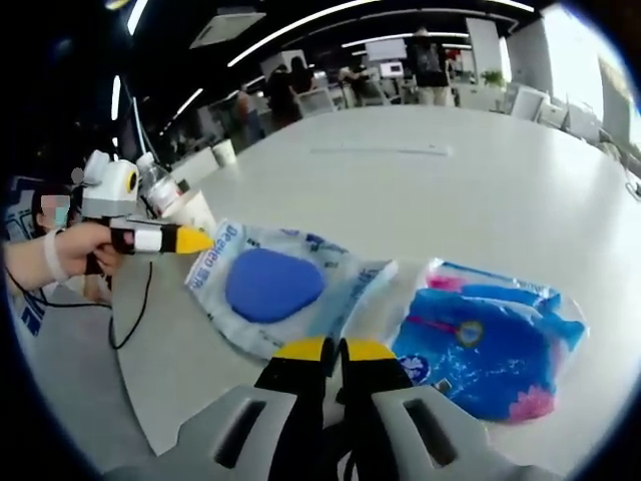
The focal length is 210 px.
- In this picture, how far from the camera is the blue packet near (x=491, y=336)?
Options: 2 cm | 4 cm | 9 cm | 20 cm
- 9 cm
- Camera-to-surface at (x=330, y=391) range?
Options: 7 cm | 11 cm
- 11 cm
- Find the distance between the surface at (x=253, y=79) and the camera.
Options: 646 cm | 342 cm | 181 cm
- 342 cm
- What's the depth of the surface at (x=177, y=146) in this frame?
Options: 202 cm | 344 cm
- 344 cm
